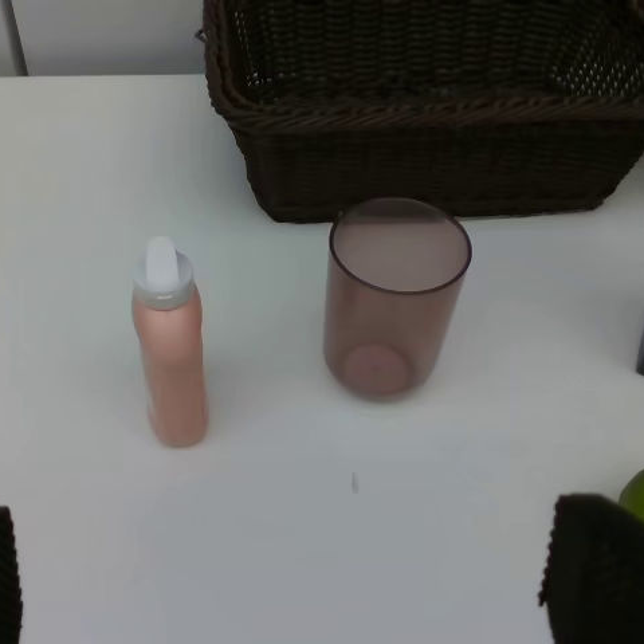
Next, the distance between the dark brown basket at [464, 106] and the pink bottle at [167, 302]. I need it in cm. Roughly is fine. I get 22 cm.
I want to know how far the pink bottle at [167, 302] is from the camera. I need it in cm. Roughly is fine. Around 37 cm.
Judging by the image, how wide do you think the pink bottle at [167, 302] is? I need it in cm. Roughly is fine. Around 3 cm across.
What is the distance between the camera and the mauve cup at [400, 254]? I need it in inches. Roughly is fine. Its depth is about 17 in.
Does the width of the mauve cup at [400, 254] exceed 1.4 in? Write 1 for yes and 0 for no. 1
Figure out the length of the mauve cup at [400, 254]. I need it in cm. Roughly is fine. 11 cm or so.
